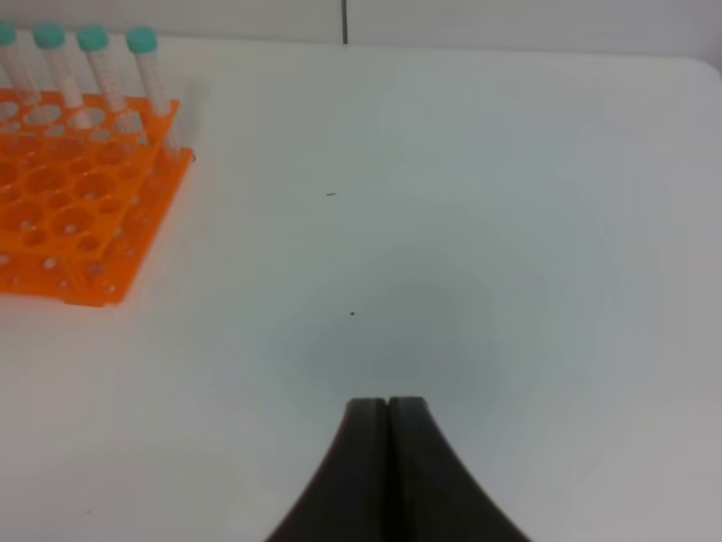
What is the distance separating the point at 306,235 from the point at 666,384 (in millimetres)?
271

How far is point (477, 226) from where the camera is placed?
535 mm

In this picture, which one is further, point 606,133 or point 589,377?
point 606,133

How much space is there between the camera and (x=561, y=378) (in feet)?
1.46

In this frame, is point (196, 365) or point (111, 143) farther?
point (111, 143)

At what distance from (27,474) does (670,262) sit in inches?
17.81

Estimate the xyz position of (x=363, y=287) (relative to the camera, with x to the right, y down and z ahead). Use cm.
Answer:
(0.1, 1.1, 49.4)

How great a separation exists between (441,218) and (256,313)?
0.17 m

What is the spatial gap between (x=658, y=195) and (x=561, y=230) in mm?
94

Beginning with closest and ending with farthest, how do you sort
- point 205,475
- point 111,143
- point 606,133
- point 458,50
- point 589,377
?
point 205,475 → point 589,377 → point 111,143 → point 606,133 → point 458,50

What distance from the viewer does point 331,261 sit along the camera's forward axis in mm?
511

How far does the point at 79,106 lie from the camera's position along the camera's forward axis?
0.54 meters

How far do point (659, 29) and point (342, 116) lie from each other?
0.32m

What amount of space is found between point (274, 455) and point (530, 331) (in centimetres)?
19.0

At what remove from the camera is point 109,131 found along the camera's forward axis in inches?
20.59

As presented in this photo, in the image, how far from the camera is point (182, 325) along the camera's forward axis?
1.546ft

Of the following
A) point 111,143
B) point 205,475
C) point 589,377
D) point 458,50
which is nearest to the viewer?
point 205,475

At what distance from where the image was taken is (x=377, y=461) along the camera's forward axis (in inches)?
3.68

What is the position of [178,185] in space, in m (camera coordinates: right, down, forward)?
(-0.150, -0.070, 0.563)

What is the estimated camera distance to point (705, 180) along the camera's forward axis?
0.57 metres

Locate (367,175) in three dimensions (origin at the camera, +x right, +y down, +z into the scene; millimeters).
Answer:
(4, -81, 574)

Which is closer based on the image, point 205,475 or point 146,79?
point 205,475

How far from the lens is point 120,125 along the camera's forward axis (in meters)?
0.53
